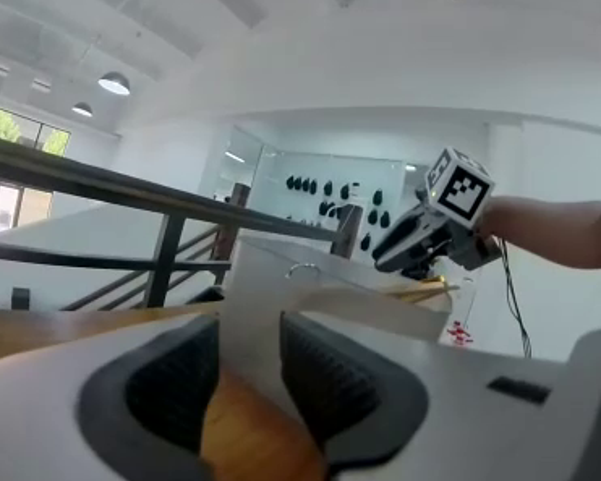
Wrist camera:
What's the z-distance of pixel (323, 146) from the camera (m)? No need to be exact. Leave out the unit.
4.0
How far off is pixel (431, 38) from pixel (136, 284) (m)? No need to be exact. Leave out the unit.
3.5
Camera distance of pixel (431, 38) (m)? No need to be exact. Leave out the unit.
1.7
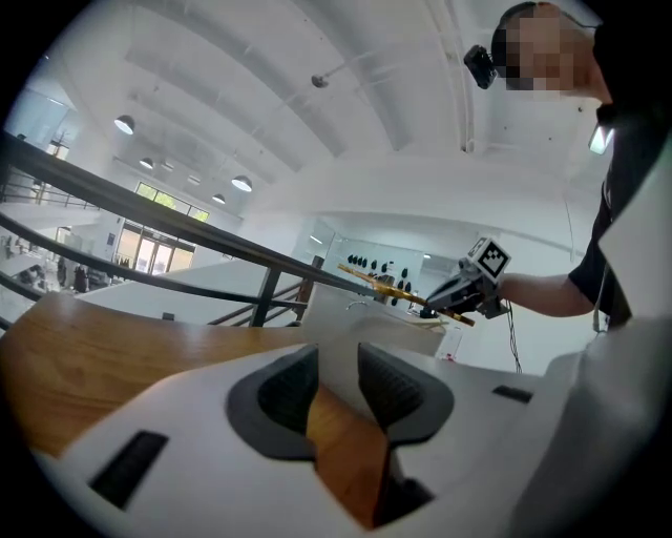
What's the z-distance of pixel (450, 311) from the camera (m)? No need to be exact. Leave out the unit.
0.3
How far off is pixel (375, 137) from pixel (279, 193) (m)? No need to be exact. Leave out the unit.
3.1
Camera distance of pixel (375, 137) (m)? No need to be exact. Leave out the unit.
2.5
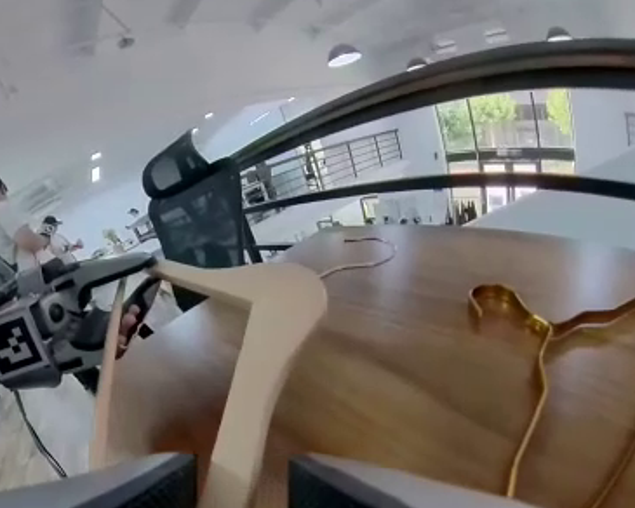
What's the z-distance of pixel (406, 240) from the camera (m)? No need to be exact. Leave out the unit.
0.5
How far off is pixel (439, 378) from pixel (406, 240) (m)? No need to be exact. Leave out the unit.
0.3
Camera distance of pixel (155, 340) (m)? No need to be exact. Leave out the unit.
0.4
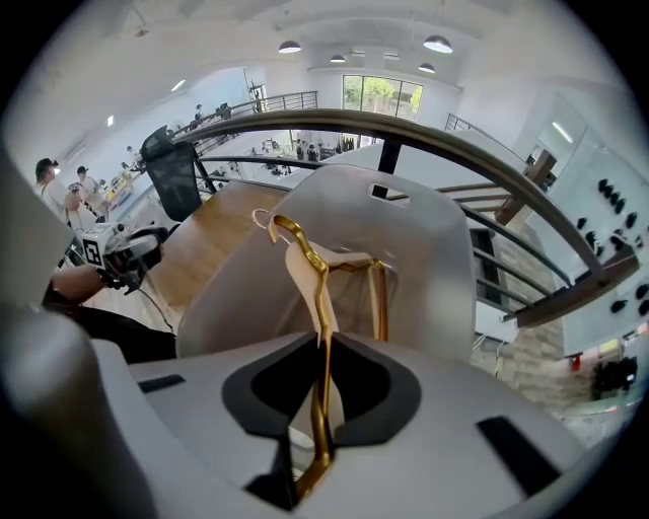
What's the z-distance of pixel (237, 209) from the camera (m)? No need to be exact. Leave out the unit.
0.6
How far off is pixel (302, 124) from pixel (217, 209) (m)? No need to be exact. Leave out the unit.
0.5
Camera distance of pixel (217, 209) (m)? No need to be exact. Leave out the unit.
0.6
